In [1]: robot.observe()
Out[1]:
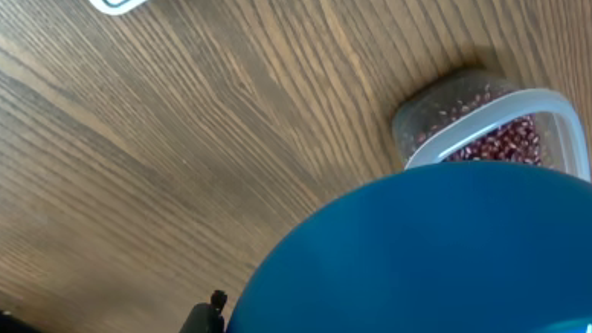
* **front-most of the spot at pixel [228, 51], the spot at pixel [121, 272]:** spot at pixel [228, 51]
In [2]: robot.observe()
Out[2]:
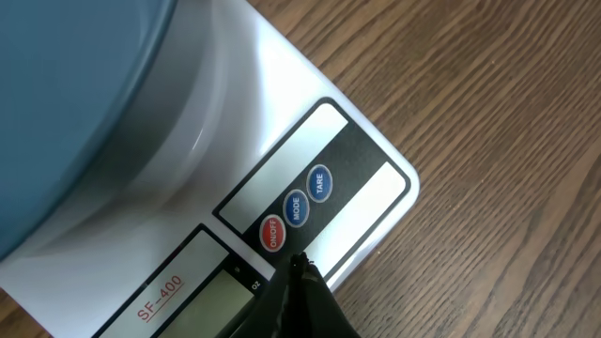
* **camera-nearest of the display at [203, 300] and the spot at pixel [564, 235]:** display at [203, 300]
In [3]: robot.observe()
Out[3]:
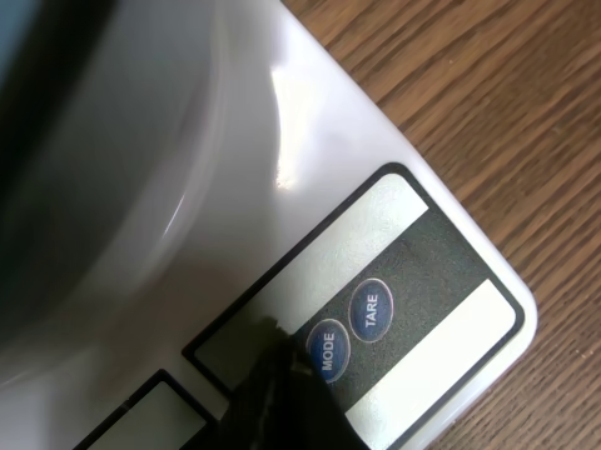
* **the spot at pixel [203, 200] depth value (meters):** 0.095
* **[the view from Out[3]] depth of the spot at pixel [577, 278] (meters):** 0.122
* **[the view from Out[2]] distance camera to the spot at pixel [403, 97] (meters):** 0.150
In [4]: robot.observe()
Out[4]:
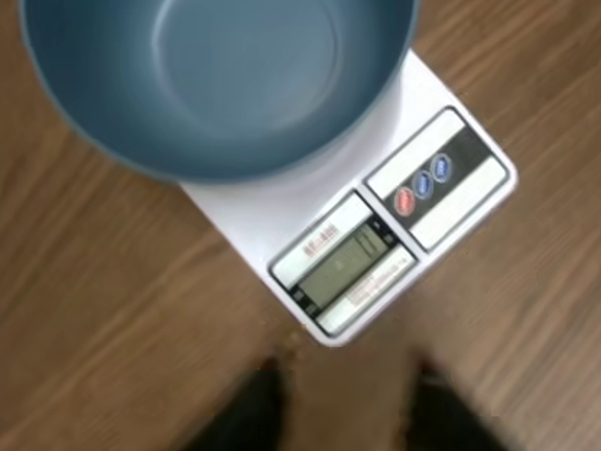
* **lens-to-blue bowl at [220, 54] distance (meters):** 0.269
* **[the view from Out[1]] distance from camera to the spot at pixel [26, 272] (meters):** 0.389
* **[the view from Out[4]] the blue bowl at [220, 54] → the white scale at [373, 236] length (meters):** 0.134
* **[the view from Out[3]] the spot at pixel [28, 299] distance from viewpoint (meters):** 0.092
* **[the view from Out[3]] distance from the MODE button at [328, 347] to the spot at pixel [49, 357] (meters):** 0.065
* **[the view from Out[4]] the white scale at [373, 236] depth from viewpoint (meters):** 0.266
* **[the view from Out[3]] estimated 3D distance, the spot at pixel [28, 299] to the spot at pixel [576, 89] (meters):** 0.160
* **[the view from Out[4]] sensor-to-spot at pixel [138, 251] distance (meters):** 0.302
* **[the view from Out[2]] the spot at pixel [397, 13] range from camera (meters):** 0.151
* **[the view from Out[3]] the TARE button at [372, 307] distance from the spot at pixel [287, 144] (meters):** 0.045
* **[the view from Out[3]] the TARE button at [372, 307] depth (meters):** 0.100
